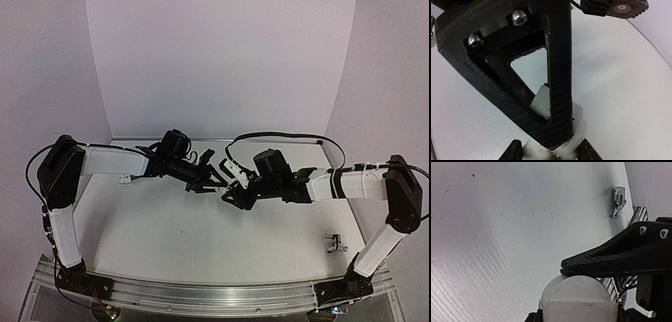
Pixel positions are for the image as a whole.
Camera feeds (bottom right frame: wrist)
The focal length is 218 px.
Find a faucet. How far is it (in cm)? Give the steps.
Position in the image: (619, 201)
Opposite edges: (617, 218), (619, 186)
Span in pixels = sqrt((619 - 617)^2 + (218 - 186)^2) = 32 px
Actual span: about 7.7 cm
Depth = focal length * actual span / span in pixels = 218 * 7.7 / 32 = 52.5 cm
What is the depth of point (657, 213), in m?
0.67
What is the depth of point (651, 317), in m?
0.15
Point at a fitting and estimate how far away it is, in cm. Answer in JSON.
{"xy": [578, 306], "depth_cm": 7.8}
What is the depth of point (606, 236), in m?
0.49
